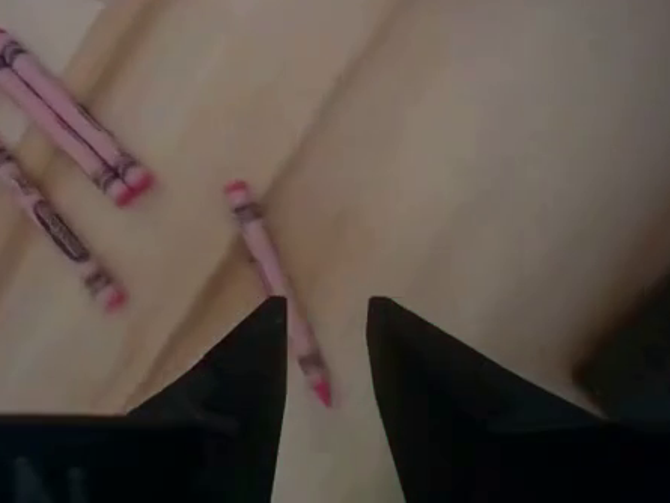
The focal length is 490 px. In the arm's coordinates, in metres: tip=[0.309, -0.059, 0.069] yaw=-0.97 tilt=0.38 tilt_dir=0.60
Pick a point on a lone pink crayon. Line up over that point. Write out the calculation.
Lone pink crayon: pixel (276, 280)
Spot straight below the gripper: (313, 291)
Offset right in the image ~ -0.014 m
Offset up in the image ~ 0.005 m
Image right, in the arm's axes = (cos(yaw), sin(yaw)) = (cos(-0.97), sin(-0.97)) = (0.565, -0.825)
Image up, in the arm's axes = (-sin(yaw), cos(yaw)) = (0.825, 0.565)
Move = offset right * image right + offset up * image up = -0.014 * (0.565, -0.825) + 0.005 * (0.825, 0.565) = (-0.004, 0.014) m
Goal = tip + move = (0.309, -0.059) + (-0.004, 0.014) = (0.305, -0.045) m
Distance to move = sqrt((-0.004)**2 + 0.014**2) = 0.015 m
Already lined up (within 0.02 m)? 0.015 < 0.02, so yes
